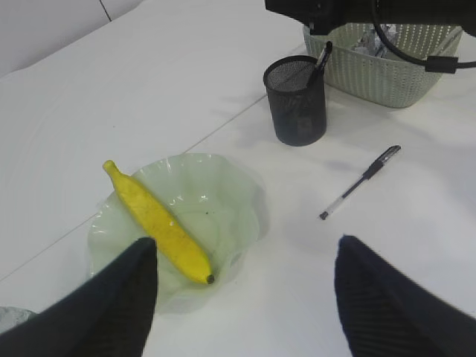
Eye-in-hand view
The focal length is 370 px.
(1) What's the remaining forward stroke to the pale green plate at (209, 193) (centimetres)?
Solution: About 36.6 cm
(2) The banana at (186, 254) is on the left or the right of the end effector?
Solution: Left
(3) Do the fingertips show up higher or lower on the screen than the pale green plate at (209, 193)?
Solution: Lower
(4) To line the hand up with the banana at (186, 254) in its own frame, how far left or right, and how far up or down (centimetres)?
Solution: 6.6 cm left, then 17.9 cm down
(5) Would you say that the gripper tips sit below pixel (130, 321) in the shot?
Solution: No
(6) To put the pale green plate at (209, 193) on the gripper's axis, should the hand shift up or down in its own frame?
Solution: Down
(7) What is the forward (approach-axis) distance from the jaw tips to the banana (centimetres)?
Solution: About 26.5 cm
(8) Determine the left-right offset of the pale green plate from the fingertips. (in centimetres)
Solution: 4.6 cm left
